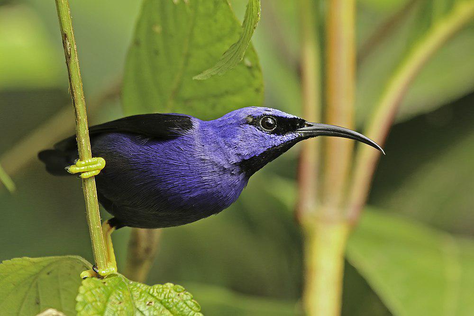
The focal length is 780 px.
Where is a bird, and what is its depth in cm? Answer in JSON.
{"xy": [180, 161], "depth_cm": 18.9}
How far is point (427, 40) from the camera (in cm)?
25.4
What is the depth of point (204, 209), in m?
0.186
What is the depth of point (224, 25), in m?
0.195
